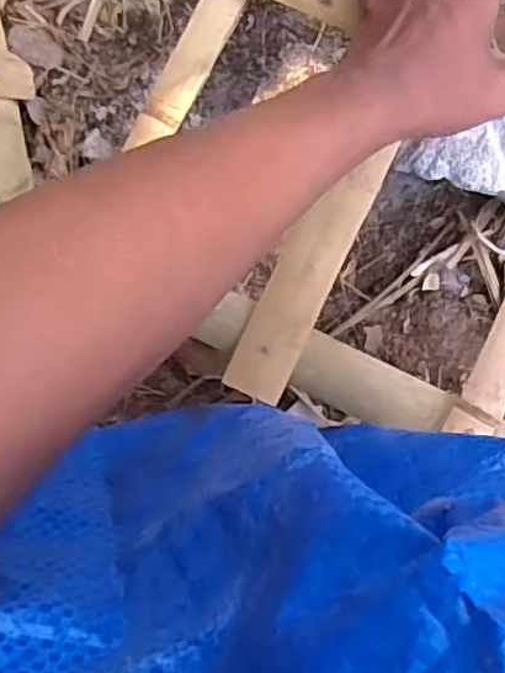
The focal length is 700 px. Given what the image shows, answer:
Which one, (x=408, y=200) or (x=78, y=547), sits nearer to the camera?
(x=78, y=547)

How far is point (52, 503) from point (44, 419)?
101 mm

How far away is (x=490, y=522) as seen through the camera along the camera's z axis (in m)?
0.198

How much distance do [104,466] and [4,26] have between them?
1.138ft

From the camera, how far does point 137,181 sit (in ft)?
0.675

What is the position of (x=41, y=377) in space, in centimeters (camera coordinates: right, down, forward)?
(-4.7, 0.9, 16.4)

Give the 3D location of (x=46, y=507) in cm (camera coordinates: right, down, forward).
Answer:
(-7.2, 5.9, 26.0)

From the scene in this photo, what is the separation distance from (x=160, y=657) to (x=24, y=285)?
0.094 m

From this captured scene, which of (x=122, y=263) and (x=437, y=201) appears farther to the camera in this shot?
(x=437, y=201)

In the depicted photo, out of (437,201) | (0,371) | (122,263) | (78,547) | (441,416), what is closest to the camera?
(0,371)

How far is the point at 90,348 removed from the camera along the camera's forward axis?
178 mm

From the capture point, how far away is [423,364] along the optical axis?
1.530 feet

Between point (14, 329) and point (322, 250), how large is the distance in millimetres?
261

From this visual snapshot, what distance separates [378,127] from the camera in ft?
0.983

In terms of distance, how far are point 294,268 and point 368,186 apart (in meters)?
0.064

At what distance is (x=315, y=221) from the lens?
40.0cm

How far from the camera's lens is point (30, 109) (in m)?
0.491

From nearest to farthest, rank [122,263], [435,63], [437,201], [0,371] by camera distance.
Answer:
1. [0,371]
2. [122,263]
3. [435,63]
4. [437,201]

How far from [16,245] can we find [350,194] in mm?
256

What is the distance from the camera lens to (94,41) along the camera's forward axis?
1.598 ft

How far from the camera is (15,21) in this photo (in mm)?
484

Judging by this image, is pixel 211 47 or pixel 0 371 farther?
pixel 211 47

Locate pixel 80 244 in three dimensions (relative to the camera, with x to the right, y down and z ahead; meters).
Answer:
(-0.044, -0.024, 0.181)
